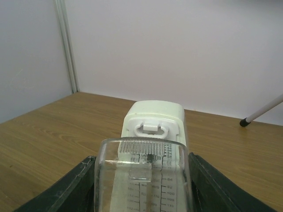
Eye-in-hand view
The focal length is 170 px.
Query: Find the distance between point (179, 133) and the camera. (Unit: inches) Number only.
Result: 4
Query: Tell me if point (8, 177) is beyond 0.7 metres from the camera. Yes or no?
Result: no
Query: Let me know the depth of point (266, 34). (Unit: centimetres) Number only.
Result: 43
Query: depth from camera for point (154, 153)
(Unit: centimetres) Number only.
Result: 8
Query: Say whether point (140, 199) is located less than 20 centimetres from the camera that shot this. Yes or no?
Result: yes
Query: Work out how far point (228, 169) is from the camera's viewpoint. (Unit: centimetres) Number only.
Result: 33
